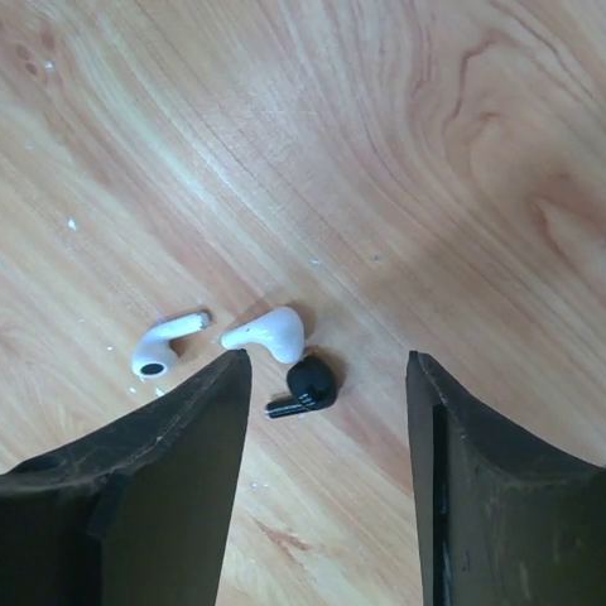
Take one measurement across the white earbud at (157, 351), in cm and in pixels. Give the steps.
Actual size ≈ 2.8 cm
Edges: (138, 375), (189, 314)
Size in the image = √((189 − 138)² + (375 − 314)²) = 80 px
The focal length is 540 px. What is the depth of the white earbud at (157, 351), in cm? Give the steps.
Depth = focal length × actual size / size in the image = 540 × 2.8 / 80 = 18.9 cm
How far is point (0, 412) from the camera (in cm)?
23.1
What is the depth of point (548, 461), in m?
0.07
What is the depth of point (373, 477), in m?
0.20
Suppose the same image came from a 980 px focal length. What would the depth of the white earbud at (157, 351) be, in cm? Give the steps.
Depth = focal length × actual size / size in the image = 980 × 2.8 / 80 = 34.3 cm
